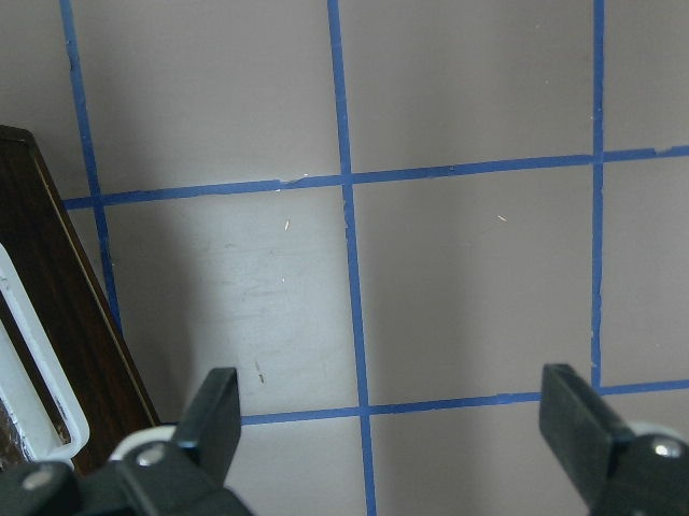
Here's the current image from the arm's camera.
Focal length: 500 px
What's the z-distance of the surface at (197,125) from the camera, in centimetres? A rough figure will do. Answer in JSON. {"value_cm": 46}
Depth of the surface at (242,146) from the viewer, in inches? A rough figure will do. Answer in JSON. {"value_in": 18}
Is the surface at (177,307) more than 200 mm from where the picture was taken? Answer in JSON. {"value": true}
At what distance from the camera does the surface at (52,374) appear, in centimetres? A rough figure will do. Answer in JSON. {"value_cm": 33}
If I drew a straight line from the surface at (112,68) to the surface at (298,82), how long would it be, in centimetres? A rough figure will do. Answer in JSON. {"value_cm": 17}
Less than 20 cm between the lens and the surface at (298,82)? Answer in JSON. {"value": false}
